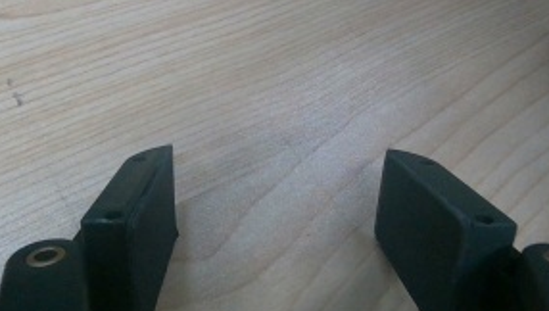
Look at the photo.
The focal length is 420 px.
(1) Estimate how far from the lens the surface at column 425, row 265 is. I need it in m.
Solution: The surface at column 425, row 265 sits about 0.082 m away.
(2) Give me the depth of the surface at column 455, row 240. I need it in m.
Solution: 0.074 m or so.
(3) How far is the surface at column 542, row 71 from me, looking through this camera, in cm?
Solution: Depth: 15.2 cm.
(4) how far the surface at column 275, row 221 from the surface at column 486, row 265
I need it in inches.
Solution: The distance is about 2.1 in.
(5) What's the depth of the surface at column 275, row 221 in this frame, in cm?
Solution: I'd say 11.2 cm.
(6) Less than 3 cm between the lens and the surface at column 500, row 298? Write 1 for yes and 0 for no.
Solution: 0
